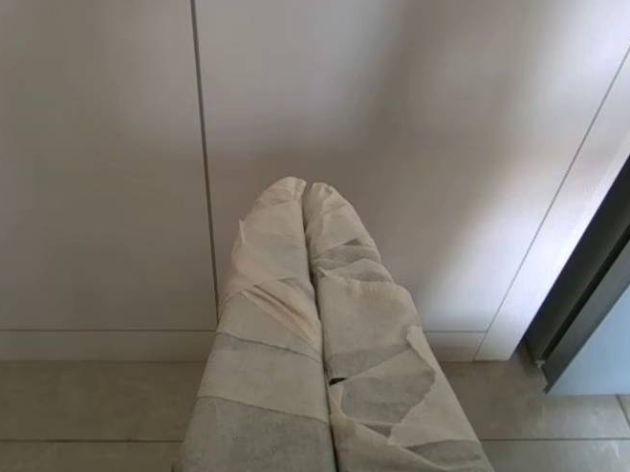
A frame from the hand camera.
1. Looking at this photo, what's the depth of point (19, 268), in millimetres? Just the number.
904
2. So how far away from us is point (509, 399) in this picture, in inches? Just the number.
46.7
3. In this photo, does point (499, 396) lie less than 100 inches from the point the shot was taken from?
yes
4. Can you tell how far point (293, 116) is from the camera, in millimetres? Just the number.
751
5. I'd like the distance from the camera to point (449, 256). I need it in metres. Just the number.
0.983
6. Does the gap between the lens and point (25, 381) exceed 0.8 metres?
yes
